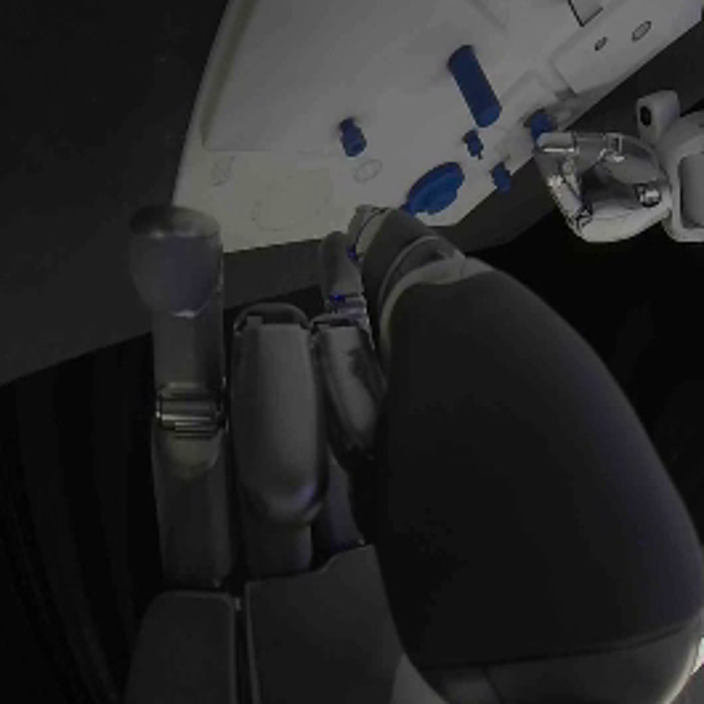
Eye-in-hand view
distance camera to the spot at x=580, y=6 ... 136 mm.
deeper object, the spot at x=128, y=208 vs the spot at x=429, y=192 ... The spot at x=429, y=192.
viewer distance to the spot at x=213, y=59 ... 136 mm.
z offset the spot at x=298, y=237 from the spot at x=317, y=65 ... 172 mm.
